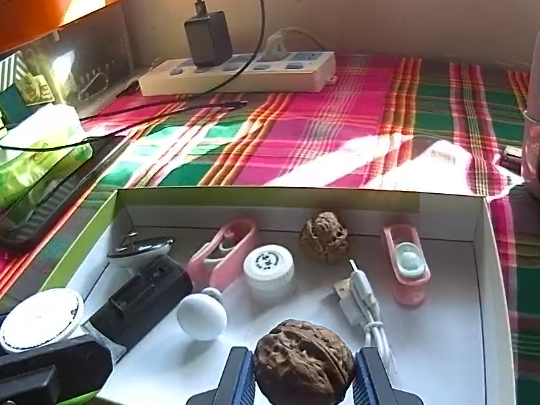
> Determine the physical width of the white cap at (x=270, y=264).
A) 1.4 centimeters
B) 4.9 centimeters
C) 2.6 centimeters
C)
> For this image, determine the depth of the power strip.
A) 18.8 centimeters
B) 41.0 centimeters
B)
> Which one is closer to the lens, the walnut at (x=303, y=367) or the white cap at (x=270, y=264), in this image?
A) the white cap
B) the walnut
B)
